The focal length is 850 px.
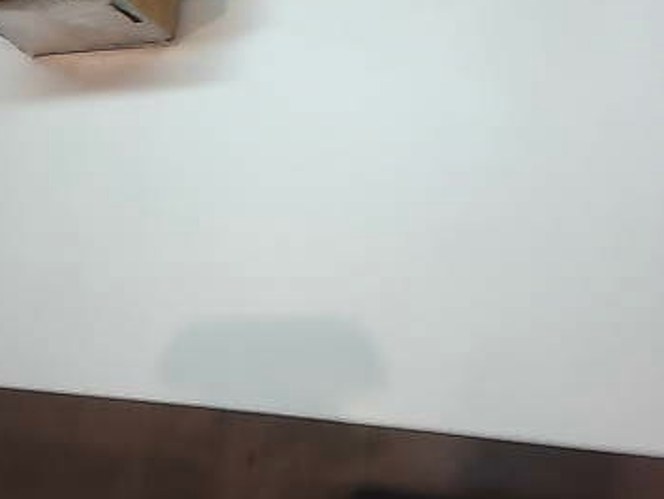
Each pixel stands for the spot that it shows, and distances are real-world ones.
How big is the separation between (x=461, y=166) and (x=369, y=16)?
8.5 centimetres

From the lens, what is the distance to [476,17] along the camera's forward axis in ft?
1.167

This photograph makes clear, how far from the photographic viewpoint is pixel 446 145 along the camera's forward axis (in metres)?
0.349

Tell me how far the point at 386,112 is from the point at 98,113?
159mm

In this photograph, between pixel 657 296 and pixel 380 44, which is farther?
pixel 380 44

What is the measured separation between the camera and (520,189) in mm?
334

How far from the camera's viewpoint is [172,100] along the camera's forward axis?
1.358 feet

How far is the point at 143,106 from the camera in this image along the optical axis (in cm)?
42.1

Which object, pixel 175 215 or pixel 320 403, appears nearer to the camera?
pixel 320 403

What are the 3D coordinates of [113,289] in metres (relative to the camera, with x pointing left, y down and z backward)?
(0.104, 0.019, -0.404)

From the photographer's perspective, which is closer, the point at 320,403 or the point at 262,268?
the point at 320,403

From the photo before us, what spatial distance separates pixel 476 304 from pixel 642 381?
0.063m

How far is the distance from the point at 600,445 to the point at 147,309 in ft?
0.664

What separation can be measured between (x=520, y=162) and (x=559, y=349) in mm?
72

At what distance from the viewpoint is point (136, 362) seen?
390 mm

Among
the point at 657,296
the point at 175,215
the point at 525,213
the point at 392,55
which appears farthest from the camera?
the point at 175,215

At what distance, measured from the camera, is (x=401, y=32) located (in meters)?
0.369

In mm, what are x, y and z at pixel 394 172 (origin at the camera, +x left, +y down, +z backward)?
(-26, -32, -357)

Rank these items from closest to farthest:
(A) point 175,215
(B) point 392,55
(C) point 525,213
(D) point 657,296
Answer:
(D) point 657,296 < (C) point 525,213 < (B) point 392,55 < (A) point 175,215

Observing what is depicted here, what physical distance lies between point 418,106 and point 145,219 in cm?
14.2

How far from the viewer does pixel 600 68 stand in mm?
330

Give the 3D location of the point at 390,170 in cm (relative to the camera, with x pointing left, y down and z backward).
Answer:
(-2.4, -3.3, -35.7)

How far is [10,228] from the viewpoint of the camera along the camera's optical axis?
44.2 centimetres
